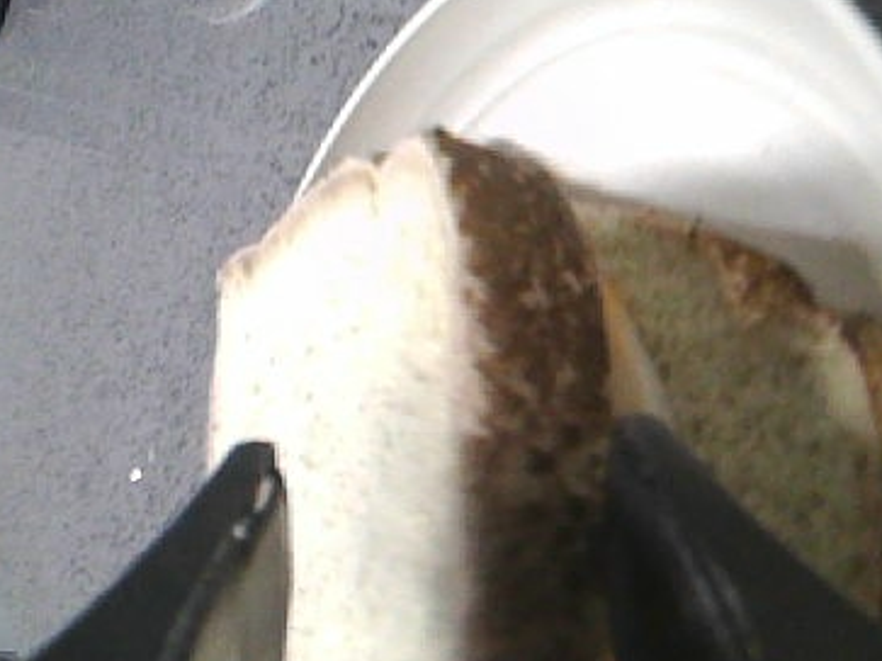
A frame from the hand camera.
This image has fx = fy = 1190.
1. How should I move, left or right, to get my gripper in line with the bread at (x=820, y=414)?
Right.
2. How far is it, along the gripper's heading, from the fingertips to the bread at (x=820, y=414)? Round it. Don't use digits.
Three centimetres.
